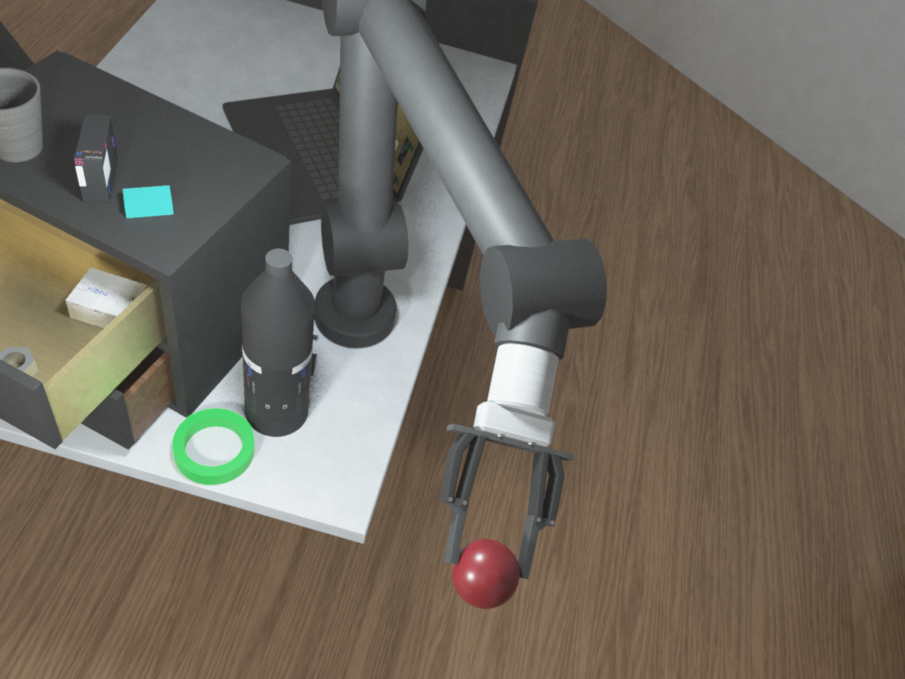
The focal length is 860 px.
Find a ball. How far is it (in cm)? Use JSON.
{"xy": [486, 573], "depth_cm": 81.3}
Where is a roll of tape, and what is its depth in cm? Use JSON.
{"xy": [206, 422], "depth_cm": 117.2}
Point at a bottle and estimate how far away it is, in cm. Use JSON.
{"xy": [277, 348], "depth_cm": 103.8}
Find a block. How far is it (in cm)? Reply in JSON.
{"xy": [148, 201], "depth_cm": 100.8}
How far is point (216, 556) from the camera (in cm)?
182.8
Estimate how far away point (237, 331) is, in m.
1.207
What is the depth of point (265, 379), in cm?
108.8
